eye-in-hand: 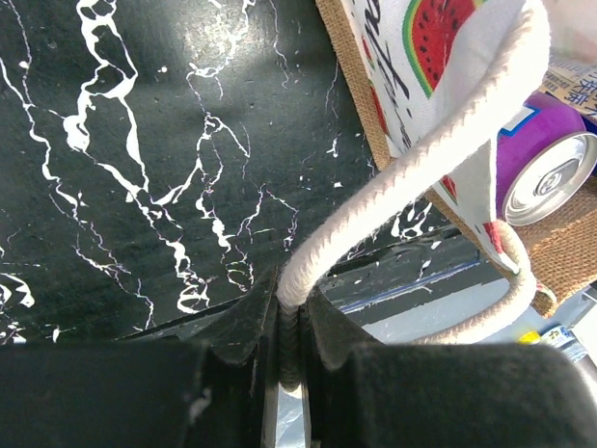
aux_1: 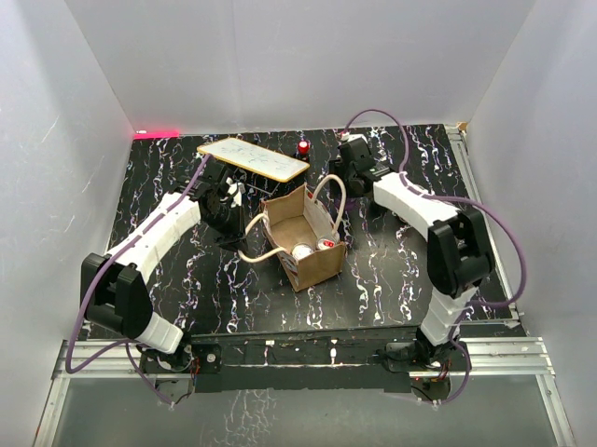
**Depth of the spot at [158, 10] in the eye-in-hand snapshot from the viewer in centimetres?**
About 17.5 cm.

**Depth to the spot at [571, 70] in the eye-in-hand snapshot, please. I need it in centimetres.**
About 23.7 cm.

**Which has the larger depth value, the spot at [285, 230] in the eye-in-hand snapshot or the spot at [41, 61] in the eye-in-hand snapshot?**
The spot at [285, 230] in the eye-in-hand snapshot.

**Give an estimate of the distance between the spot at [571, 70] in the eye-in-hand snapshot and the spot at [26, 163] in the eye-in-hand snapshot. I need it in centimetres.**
About 32.4 cm.

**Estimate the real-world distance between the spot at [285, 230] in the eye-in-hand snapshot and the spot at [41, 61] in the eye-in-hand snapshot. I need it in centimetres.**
About 19.0 cm.

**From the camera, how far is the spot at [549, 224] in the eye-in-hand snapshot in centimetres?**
About 21.1 cm.

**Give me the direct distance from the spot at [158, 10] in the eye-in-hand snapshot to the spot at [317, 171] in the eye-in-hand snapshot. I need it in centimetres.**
About 14.3 cm.

